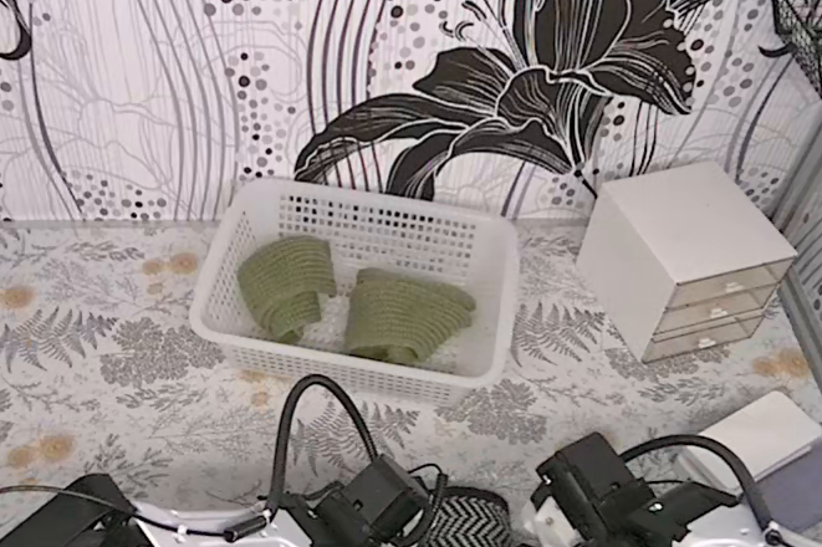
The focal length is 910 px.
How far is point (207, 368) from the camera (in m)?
1.09
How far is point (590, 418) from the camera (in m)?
1.04
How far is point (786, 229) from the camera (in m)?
1.25
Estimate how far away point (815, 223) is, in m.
1.21
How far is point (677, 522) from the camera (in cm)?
63.7
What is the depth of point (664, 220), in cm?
104.4
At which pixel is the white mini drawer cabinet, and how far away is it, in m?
(682, 260), 0.999 m
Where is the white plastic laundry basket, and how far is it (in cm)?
(425, 290), 105.3 cm
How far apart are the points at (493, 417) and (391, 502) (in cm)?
34.5
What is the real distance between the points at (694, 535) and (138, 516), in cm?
37.8
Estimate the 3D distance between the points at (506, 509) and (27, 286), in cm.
66.0
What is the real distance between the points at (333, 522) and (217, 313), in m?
0.37
